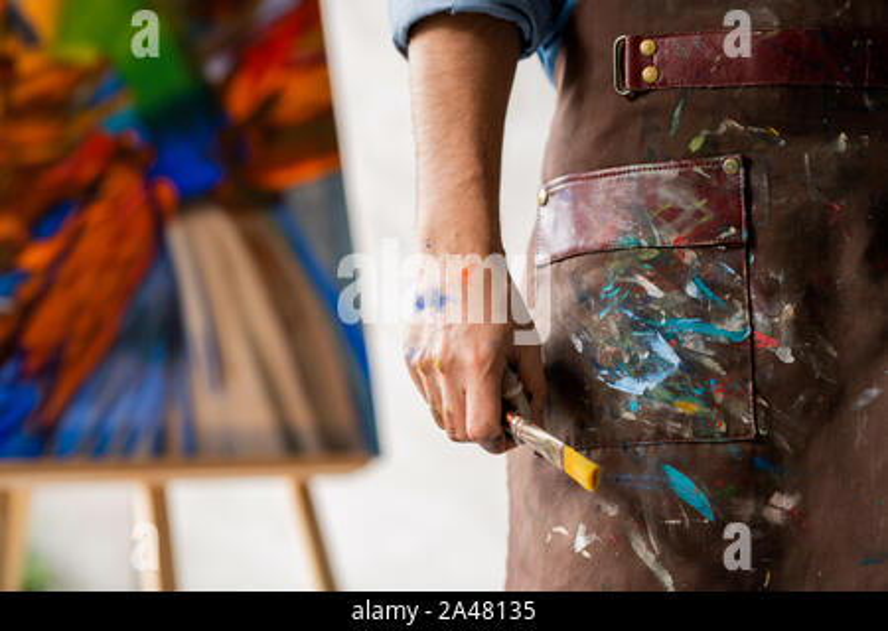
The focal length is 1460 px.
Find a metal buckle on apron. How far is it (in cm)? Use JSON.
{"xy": [620, 68], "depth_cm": 97.0}
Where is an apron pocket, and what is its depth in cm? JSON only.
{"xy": [648, 304], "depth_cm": 93.9}
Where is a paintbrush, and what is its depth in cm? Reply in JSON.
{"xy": [543, 436], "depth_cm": 88.6}
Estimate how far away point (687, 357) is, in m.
0.932
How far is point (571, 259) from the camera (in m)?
0.968
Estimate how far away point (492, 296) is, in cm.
92.4
